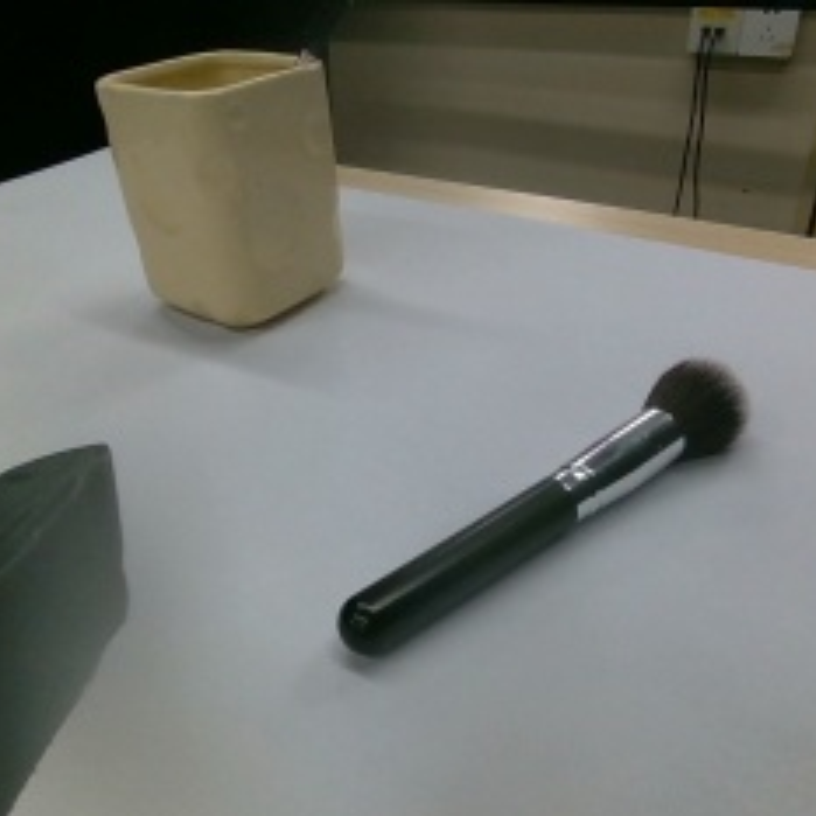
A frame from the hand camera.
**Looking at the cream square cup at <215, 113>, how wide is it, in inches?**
3.8 in

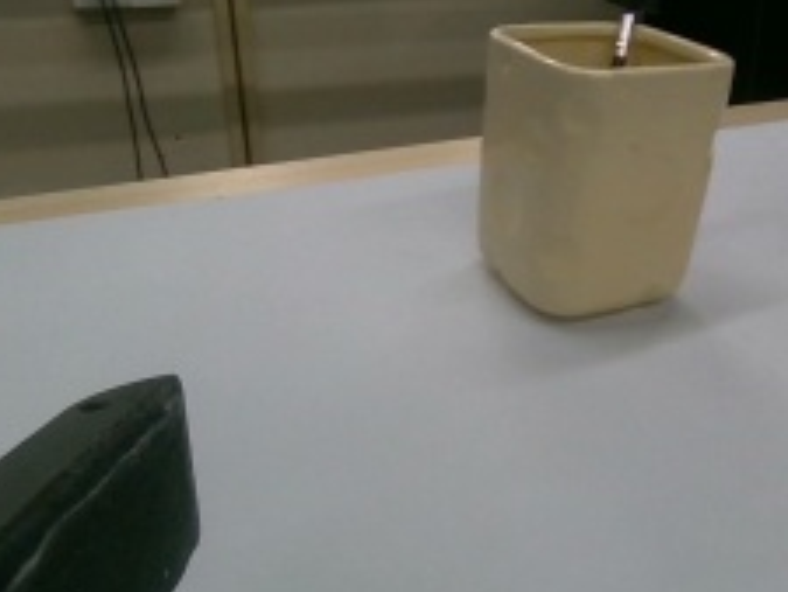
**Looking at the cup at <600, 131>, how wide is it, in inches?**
3.8 in

